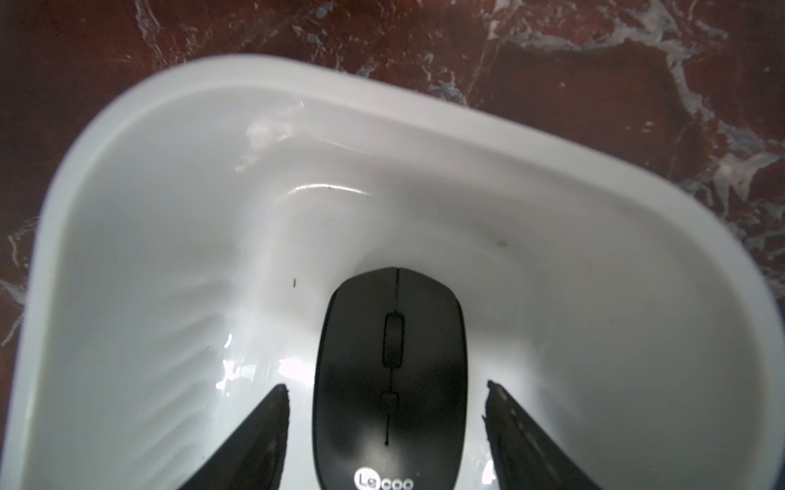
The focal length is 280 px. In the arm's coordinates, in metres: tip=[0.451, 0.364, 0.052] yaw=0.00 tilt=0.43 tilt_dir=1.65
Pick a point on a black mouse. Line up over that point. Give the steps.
Black mouse: pixel (391, 363)
Spot straight below the gripper: (388, 397)
Gap right in the picture ≈ 0.001 m
Gap up in the picture ≈ 0.010 m
Picture right, in the arm's axes = (cos(yaw), sin(yaw)) = (cos(0.00), sin(0.00)) = (1.000, 0.000)
Picture up, in the arm's axes = (-sin(yaw), cos(yaw)) = (0.000, 1.000)
Move = gap right · picture right + gap up · picture up = 0.001 · (1.000, 0.000) + 0.010 · (0.000, 1.000) = (0.001, 0.010) m
New position = tip + move = (0.451, 0.364) + (0.001, 0.010) = (0.452, 0.374) m
Length of the move = √(0.001² + 0.010²) = 0.010 m
Lined up to begin with (within 0.02 m)? 0.010 < 0.02, so yes
